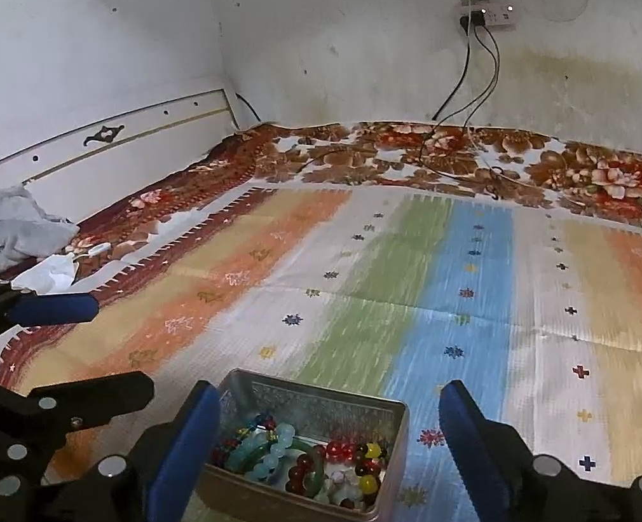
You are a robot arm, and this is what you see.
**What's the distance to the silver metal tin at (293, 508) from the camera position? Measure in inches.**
About 7.8 inches

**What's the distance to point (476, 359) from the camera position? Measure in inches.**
About 14.9 inches

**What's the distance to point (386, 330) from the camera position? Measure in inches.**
About 17.4 inches

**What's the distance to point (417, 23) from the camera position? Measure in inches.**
About 42.1 inches

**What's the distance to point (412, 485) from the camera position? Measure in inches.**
About 10.1 inches

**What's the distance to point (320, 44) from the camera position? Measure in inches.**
About 49.2 inches

